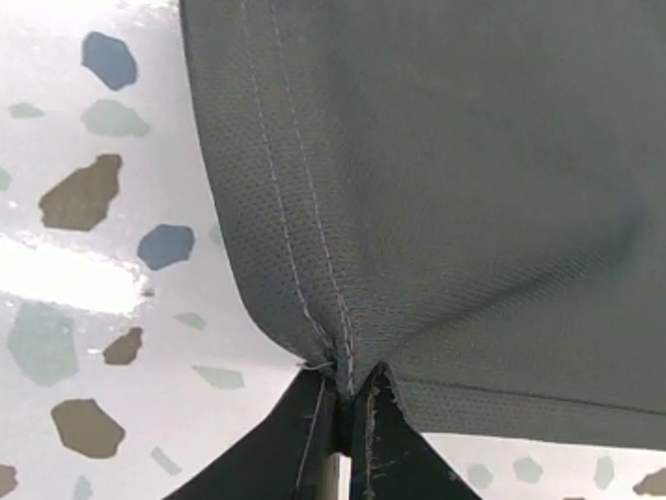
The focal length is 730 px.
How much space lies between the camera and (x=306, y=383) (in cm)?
12.6

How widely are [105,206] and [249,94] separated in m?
0.053

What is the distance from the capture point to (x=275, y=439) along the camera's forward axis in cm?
10.0

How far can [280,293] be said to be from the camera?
0.189 metres

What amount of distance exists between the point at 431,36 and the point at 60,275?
12.1cm

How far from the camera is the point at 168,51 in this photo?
0.197m

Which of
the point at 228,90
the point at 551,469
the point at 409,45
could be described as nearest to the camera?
the point at 228,90

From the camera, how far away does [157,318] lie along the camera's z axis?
20.9 cm

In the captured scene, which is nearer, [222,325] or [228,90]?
[228,90]

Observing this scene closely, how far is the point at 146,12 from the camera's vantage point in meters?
0.195

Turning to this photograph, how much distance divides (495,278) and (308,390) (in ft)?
0.330

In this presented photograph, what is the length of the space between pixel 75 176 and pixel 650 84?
0.542ft

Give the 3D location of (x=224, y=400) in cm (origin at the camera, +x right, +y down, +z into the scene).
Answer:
(-3.1, 4.4, 21.5)

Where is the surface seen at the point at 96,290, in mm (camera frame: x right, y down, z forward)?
(-65, 11, 205)

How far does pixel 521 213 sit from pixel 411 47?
0.185 ft

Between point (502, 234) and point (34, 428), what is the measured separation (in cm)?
14.3

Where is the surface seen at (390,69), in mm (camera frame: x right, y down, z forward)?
(16, -50, 201)

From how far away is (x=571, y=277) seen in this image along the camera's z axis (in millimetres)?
212

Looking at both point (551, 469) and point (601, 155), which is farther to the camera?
point (551, 469)

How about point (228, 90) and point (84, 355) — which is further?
point (84, 355)

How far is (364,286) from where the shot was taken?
0.196 m

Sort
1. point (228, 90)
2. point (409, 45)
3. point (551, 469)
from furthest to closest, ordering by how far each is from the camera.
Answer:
point (551, 469) > point (409, 45) > point (228, 90)

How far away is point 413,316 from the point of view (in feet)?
0.665
